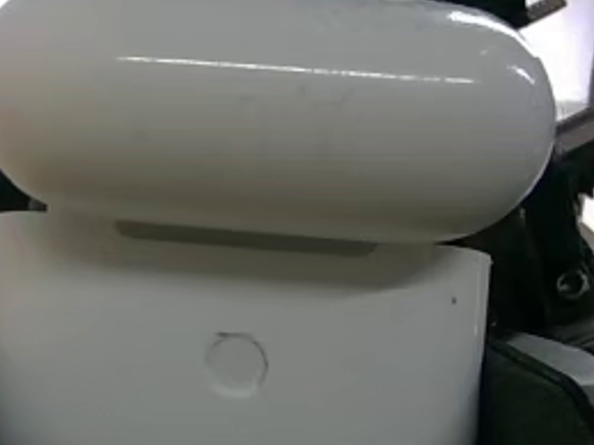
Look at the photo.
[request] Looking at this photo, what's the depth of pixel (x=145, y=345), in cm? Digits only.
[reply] 8.3
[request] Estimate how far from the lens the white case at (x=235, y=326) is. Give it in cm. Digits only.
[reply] 8.4
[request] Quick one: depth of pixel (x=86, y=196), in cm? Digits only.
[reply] 7.8
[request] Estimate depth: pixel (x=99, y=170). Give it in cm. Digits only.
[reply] 7.6
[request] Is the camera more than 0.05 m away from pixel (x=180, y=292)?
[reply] Yes.
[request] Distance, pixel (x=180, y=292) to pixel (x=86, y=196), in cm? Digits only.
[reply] 1.3
